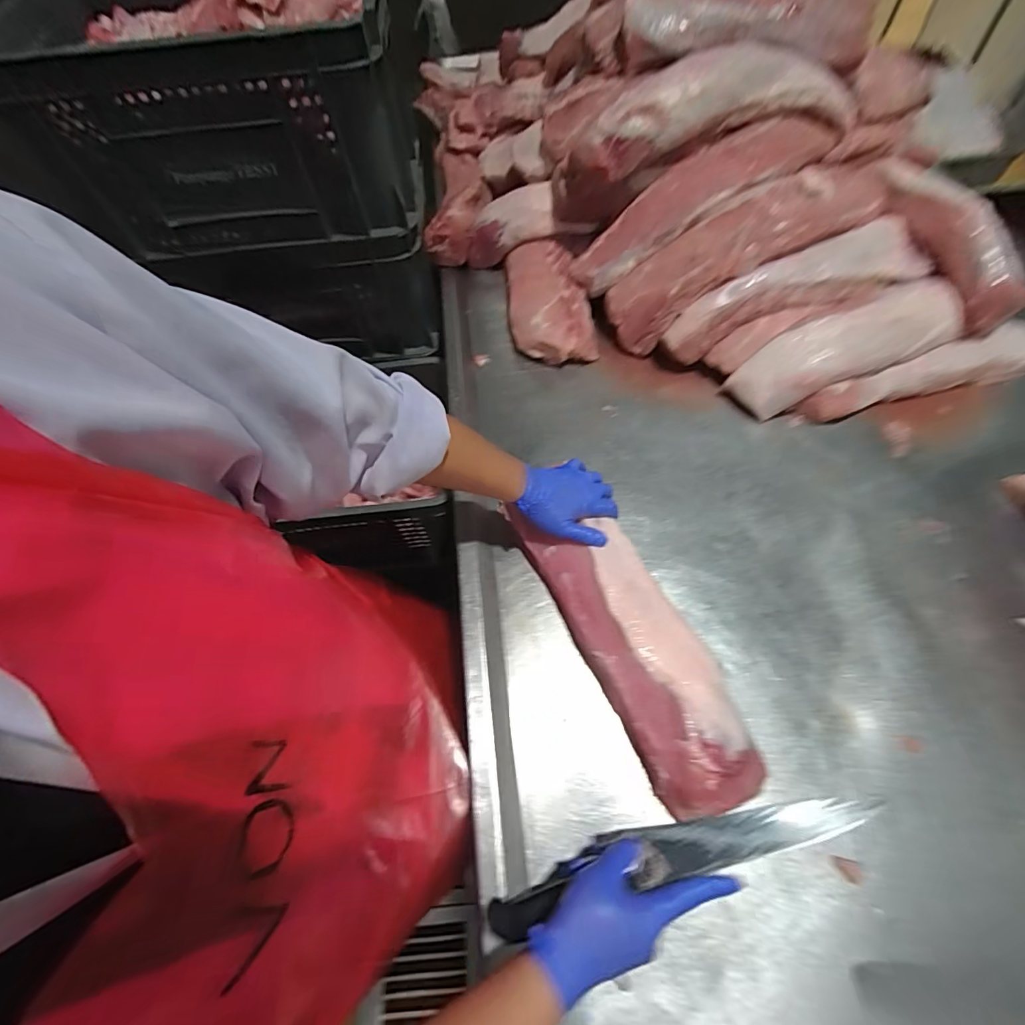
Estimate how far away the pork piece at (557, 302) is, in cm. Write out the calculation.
Endpoints: (537, 240), (558, 366)
Actual size ≈ 24.2 cm
Apparent size = √((558 − 537)² + (366 − 240)²) = 128 px
Focal length ≈ 470 px
Distance from the camera = focal length × actual size ÷ apparent size = 470 × 24.2 ÷ 128 = 88.9 cm
